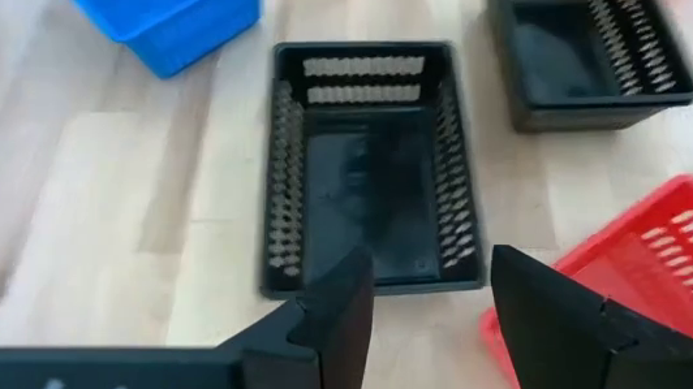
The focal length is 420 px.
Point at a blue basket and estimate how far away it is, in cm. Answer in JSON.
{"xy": [179, 9], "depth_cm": 25.6}
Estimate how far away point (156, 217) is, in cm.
25.8
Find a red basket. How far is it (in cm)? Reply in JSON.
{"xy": [674, 260], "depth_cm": 25.4}
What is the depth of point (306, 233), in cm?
25.9
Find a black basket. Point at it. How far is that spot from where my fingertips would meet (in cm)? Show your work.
Where the fingertips would meet: pixel (433, 262), depth ≈ 10.9 cm
Black basket: pixel (370, 189), depth ≈ 27.4 cm
Ahead = object depth − fingertip depth = 27.4 − 10.9 = 16.5 cm
Right of the fingertips ≈ -2.4 cm
Down from the fingertips ≈ -1.9 cm
Straight-line distance = √(ahead² + right² + down²) = √(16.5² + (-2.4)² + (-1.9)²) = 16.8 cm
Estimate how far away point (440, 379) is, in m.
0.231
